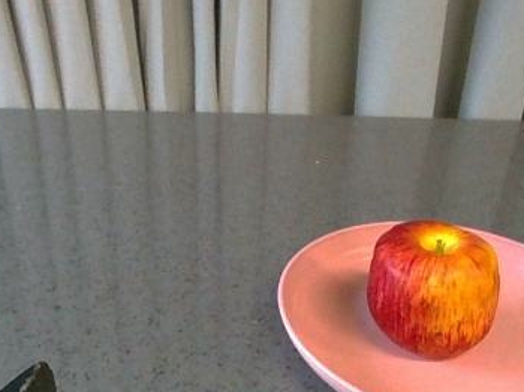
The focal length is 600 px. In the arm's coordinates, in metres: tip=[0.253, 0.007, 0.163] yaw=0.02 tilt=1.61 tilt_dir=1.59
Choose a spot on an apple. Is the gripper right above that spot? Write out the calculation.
Apple: at (433, 289)
Where the gripper would land: below the picture
Offset right in the picture ≈ 0.089 m
Offset up in the picture ≈ 0.172 m
Picture right, in the arm's axes = (cos(yaw), sin(yaw)) = (cos(0.02), sin(0.02)) = (1.000, 0.020)
Picture up, in the arm's axes = (-sin(yaw), cos(yaw)) = (-0.020, 1.000)
Move = offset right * picture right + offset up * picture up = 0.089 * (1.000, 0.020) + 0.172 * (-0.020, 1.000) = (0.086, 0.174) m
Target = tip + move = (0.253, 0.007) + (0.086, 0.174) = (0.339, 0.181) m
Distance to move = sqrt(0.086^2 + 0.174^2) = 0.194 m
Lined up (within 0.02 m)? 0.194 >= 0.02, so no
